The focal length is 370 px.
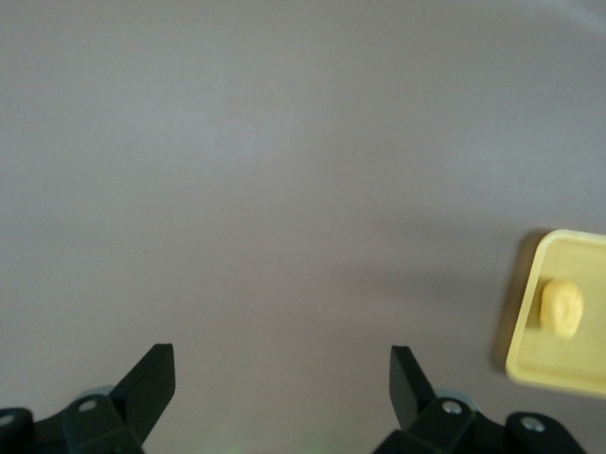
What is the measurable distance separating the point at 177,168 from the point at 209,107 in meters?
0.116

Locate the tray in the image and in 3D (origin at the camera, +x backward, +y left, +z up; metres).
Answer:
(523, 326), at (-0.604, -0.360, -0.159)

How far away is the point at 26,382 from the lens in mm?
704

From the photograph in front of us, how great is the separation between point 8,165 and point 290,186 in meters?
0.495

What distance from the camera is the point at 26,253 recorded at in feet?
2.168

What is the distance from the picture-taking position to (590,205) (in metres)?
0.580

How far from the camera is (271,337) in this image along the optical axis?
2.140 ft

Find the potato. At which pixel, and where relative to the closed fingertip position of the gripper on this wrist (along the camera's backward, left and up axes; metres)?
(561, 308), offset (-0.413, -0.415, -0.061)

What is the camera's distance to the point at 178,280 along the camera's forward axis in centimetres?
65.0

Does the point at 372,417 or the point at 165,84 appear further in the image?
the point at 372,417

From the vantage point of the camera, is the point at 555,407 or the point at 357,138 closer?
the point at 357,138

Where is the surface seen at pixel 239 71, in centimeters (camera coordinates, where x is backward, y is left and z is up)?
(-58.5, 10.7, 25.6)

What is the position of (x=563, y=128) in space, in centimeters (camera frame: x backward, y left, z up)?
(-56.4, -40.0, 16.0)

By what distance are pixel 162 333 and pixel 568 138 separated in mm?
756

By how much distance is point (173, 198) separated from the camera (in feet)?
2.060

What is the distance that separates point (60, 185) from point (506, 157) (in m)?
0.750

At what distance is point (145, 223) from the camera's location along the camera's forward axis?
638mm

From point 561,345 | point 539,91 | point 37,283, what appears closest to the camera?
point 539,91

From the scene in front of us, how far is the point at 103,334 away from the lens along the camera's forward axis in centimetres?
67.7
